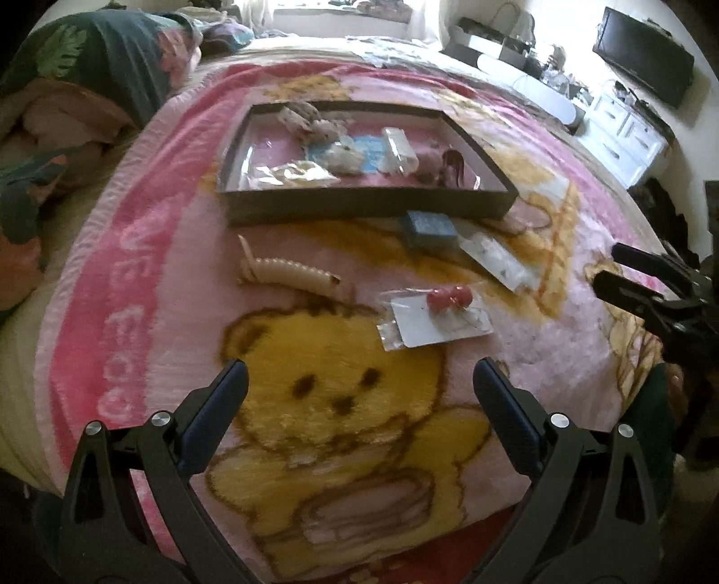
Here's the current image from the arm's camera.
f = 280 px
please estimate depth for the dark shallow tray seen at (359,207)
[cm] 23.4
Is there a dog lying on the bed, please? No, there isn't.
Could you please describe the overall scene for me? A bed is covered with a pink blanket showing yellow cartoon bears, and a shallow dark-edged tray of small items rests on it. A few other small things lie in front of the tray, including a cream ribbed curved item and a clear packet with two red round pieces. Dark gripper fingers reach in from the bottom, and a white cabinet and a wall-mounted screen are in the background.
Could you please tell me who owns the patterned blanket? Sorry, the photo can't show that.
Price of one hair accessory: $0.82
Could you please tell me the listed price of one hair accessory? The listed price of one hair accessory is $0.82.
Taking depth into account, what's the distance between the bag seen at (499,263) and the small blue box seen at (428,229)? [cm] 7.4
